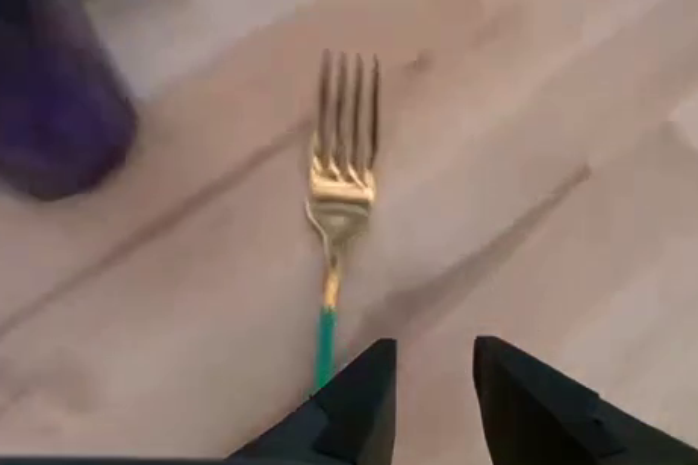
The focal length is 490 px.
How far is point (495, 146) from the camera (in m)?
0.20
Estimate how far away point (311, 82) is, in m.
0.20
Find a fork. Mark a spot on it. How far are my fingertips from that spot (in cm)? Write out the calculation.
Where the fingertips would meet: pixel (441, 363), depth ~ 11.0 cm
Fork: pixel (336, 197), depth ~ 18.9 cm
Forward = object depth - fingertip depth = 18.9 - 11.0 = 7.9 cm
Right of the fingertips ~ -3.3 cm
Down from the fingertips ~ -5.0 cm
Straight-line distance = sqrt(forward**2 + right**2 + down**2) = sqrt(7.9**2 + (-3.3)**2 + (-5.0)**2) = 9.9 cm
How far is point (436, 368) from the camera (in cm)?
18.5
